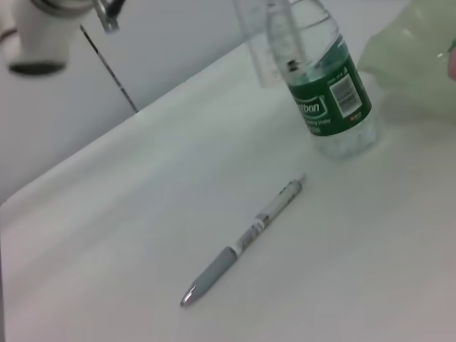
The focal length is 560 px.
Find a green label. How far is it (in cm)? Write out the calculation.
Position in the image: (333, 103)
Opposite edges: (302, 114), (362, 85)
Size in pixels = √((362 - 302)² + (114 - 85)²) = 67 px
Physical size ≈ 5.5 cm
Distance from the camera = focal length × physical size / size in pixels = 560 × 5.5 / 67 = 46.0 cm
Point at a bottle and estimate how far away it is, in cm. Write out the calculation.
Position in the image: (325, 84)
Opposite edges: (282, 70), (344, 42)
Size in pixels = √((344 - 282)² + (70 - 42)²) = 68 px
Physical size ≈ 5.5 cm
Distance from the camera = focal length × physical size / size in pixels = 560 × 5.5 / 68 = 45.3 cm
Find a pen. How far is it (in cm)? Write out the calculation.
Position in the image: (226, 259)
Opposite edges: (181, 305), (305, 177)
Size in pixels = √((305 - 181)² + (305 - 177)²) = 178 px
Physical size ≈ 15.1 cm
Distance from the camera = focal length × physical size / size in pixels = 560 × 15.1 / 178 = 47.5 cm
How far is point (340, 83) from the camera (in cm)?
45.4
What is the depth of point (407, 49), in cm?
53.4
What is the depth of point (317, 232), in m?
0.420
